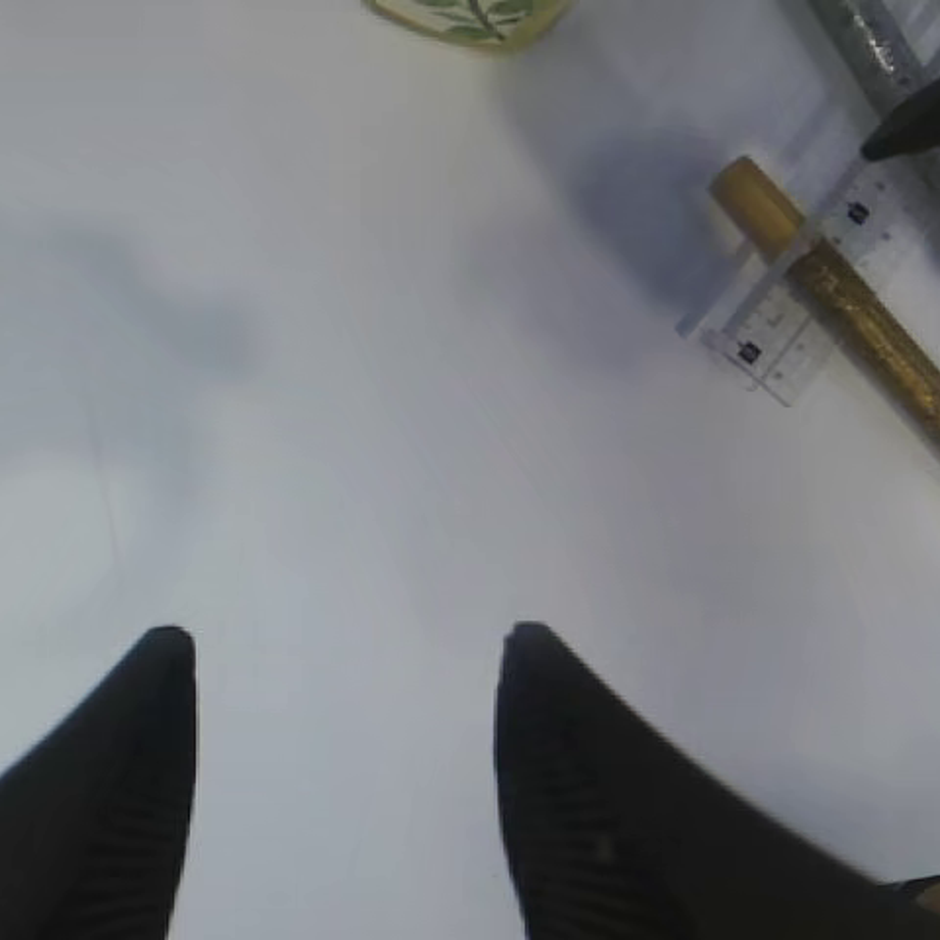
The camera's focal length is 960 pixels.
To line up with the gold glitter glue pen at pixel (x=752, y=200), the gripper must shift right.
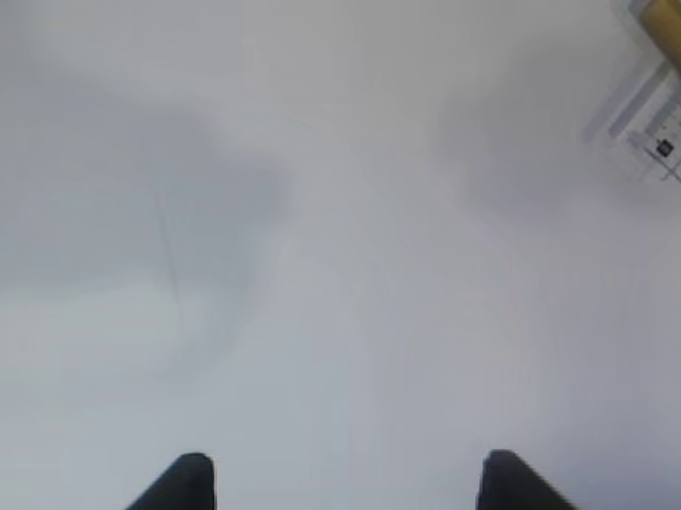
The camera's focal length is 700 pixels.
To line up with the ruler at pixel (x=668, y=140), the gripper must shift right.
